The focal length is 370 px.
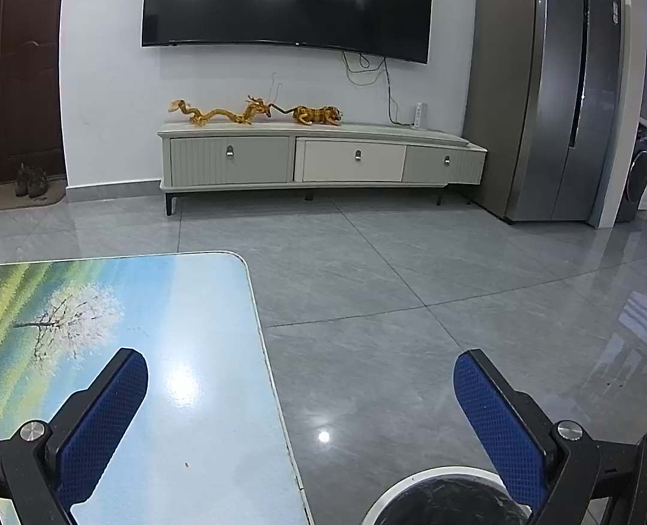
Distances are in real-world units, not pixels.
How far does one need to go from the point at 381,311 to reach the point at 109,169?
5.301ft

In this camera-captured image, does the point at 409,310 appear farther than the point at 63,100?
No

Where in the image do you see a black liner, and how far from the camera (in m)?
(445, 507), 0.425 m

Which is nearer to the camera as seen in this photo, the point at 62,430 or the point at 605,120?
the point at 62,430

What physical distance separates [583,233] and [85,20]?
328.1 centimetres

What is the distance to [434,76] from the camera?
6.623 feet

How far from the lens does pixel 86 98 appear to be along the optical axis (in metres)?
1.498

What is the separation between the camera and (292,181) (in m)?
1.795

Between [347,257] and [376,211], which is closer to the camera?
[347,257]

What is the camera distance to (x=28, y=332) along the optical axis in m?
0.272

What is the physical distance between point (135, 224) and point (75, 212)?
444mm

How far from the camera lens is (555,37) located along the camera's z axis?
1443mm

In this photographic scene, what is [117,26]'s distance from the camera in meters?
1.361

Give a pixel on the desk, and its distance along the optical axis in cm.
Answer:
(200, 460), 20.7 cm

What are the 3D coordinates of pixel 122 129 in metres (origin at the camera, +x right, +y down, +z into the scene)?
(-1.055, -0.701, 1.646)

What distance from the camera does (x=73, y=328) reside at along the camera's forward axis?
0.959ft

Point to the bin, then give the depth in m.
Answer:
(370, 519), 0.347 m

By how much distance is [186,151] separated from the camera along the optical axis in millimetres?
1547

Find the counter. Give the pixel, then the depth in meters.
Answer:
[200, 430], 0.228 meters

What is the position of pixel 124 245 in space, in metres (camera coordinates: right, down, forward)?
(-0.827, -0.067, 1.375)

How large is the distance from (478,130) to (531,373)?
1702 millimetres
